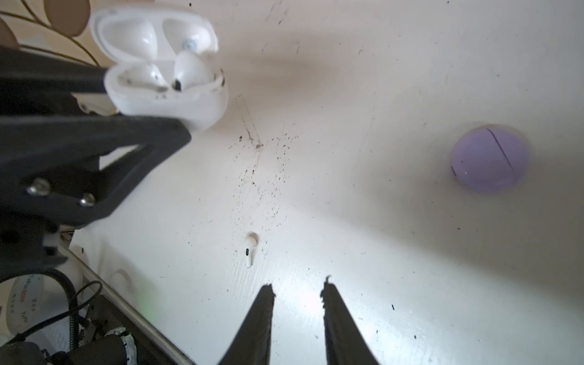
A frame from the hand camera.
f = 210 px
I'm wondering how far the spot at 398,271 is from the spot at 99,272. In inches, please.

17.9 inches

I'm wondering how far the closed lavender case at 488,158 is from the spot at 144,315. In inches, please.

17.3 inches

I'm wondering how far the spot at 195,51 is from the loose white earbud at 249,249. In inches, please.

7.6 inches

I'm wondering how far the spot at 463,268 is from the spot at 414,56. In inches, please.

7.7 inches

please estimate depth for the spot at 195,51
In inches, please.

3.9 inches

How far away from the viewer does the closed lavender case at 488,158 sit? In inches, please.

6.3 inches

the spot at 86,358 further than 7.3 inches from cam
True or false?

true

